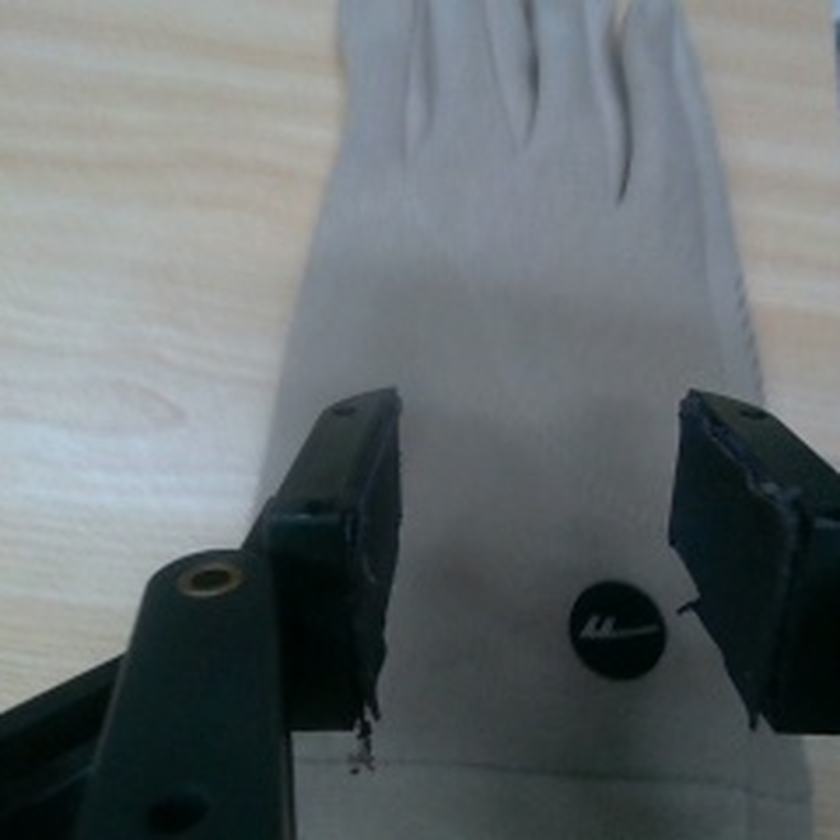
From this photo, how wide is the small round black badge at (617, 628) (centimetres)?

approximately 1.5 cm

